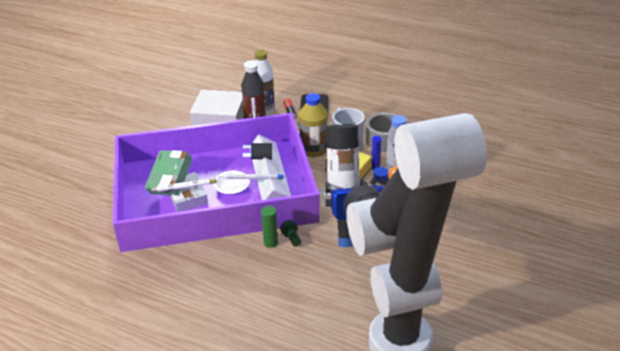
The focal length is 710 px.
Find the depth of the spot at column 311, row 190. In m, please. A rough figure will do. Depth: 1.4 m.
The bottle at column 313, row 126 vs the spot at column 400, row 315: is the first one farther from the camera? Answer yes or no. yes
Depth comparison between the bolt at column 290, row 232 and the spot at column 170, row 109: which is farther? My answer is the spot at column 170, row 109.
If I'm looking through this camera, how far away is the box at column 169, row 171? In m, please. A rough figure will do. Estimated at 1.5 m.
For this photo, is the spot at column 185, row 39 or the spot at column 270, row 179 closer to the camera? That's the spot at column 270, row 179.
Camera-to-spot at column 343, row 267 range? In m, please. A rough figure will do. Looks like 1.3 m.
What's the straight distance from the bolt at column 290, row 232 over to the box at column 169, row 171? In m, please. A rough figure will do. Estimated: 0.3 m.
